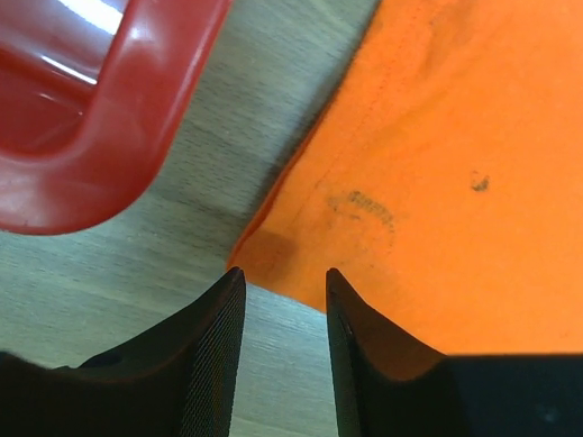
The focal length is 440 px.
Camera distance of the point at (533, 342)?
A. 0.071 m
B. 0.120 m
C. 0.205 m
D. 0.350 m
C.
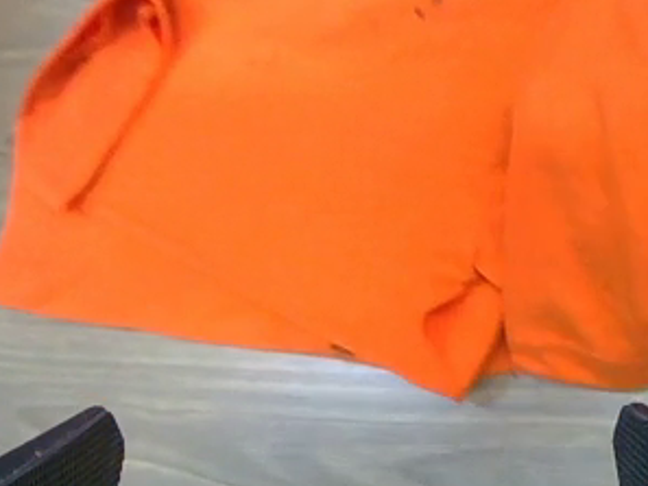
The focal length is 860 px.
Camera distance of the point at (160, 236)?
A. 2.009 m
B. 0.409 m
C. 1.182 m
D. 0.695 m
B.
